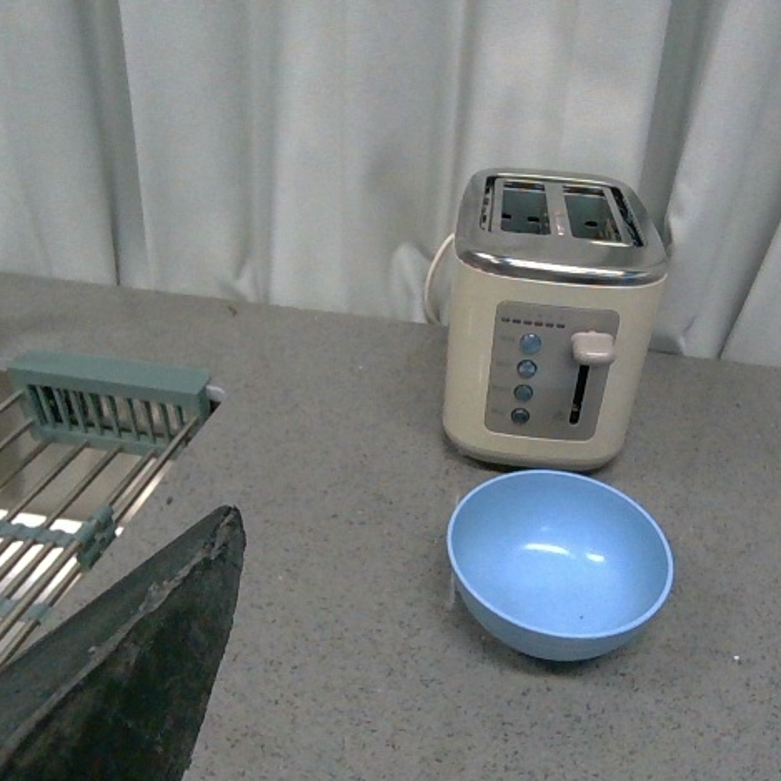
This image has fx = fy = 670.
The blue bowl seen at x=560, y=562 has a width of fourteen centimetres.
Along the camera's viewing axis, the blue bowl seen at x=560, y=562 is forty-six centimetres out.
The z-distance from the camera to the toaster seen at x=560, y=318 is forty-five centimetres.
